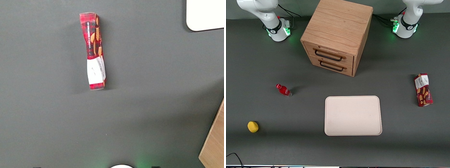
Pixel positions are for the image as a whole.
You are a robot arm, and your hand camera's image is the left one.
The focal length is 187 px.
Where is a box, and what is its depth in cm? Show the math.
Pixel: (92, 51)
Edges: (88, 12), (97, 89)
Size in the image = √((97 - 88)² + (89 - 12)²) = 78 px
Physical size ≈ 20.9 cm
Distance from the camera = focal length · physical size / size in the image = 187 · 20.9 / 78 = 50.1 cm
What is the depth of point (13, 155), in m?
0.772
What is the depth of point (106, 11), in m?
0.580
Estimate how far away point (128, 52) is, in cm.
62.2
